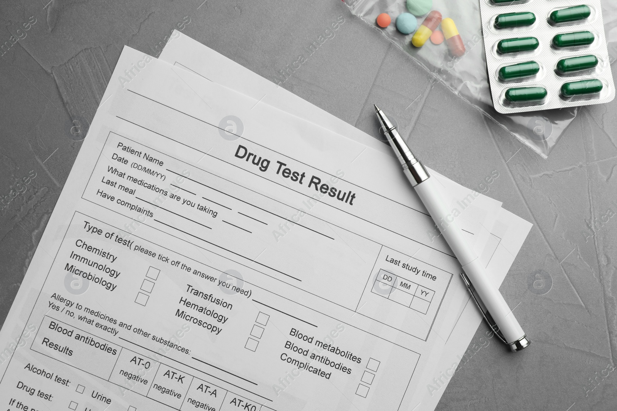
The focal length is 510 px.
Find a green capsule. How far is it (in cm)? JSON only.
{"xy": [519, 70], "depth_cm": 25.2}
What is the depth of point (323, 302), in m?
0.25
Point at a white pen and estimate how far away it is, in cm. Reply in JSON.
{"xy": [456, 242], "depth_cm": 24.8}
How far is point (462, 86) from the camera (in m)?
0.26
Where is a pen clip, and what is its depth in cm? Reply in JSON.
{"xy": [479, 307], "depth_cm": 25.3}
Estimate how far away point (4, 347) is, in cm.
24.5
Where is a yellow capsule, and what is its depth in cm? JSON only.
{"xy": [453, 37], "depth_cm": 25.7}
